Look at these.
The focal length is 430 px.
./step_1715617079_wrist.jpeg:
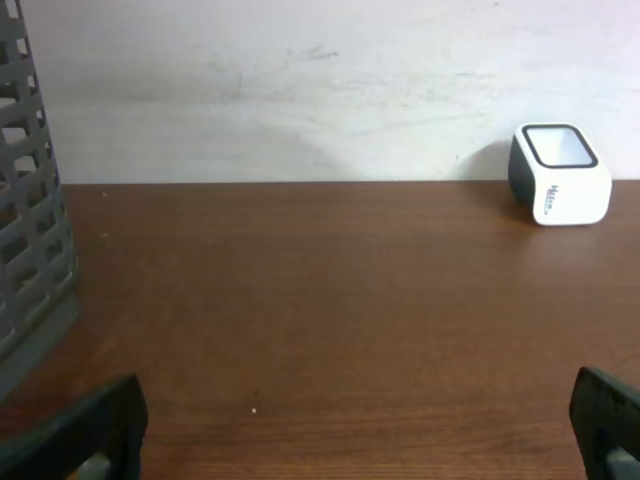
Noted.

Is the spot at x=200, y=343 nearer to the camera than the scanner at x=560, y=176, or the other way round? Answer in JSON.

{"estimate": "spot at x=200, y=343"}

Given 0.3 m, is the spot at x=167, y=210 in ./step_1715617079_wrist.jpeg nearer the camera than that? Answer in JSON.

{"estimate": false}

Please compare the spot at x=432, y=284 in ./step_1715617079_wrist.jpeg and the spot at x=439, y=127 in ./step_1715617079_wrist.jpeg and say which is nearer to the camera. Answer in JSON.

{"estimate": "spot at x=432, y=284 in ./step_1715617079_wrist.jpeg"}

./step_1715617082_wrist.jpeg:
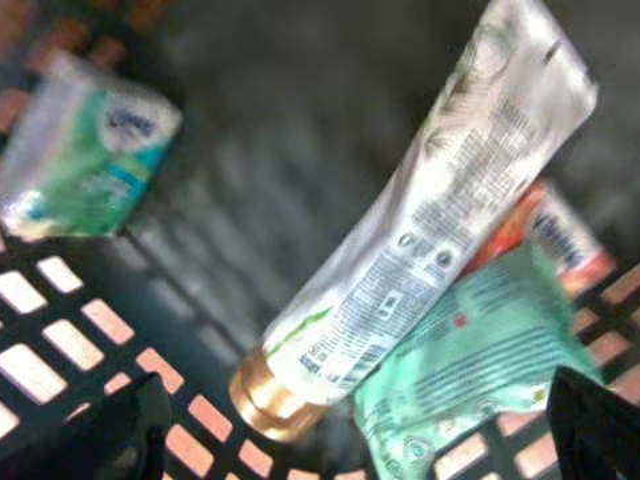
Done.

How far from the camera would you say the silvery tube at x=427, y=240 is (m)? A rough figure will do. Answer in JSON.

{"estimate_m": 0.17}

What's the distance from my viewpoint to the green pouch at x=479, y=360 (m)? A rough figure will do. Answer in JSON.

{"estimate_m": 0.17}

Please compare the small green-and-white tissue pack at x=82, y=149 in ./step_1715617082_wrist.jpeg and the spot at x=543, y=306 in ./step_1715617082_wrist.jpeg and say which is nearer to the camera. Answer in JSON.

{"estimate": "spot at x=543, y=306 in ./step_1715617082_wrist.jpeg"}

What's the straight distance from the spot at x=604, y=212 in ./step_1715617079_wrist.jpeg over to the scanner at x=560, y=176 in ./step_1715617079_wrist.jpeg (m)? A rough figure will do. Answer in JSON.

{"estimate_m": 0.07}

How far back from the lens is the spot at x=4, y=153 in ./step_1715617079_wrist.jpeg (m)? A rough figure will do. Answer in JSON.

{"estimate_m": 0.28}

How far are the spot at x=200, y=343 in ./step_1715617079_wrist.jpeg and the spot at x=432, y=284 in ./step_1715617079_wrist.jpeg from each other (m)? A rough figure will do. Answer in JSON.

{"estimate_m": 0.21}

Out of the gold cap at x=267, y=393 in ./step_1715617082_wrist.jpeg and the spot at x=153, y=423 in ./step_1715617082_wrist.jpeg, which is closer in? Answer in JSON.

{"estimate": "spot at x=153, y=423 in ./step_1715617082_wrist.jpeg"}

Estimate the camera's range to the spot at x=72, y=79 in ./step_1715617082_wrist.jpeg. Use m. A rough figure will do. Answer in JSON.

{"estimate_m": 0.18}

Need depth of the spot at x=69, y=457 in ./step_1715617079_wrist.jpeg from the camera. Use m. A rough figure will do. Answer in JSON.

{"estimate_m": 0.07}

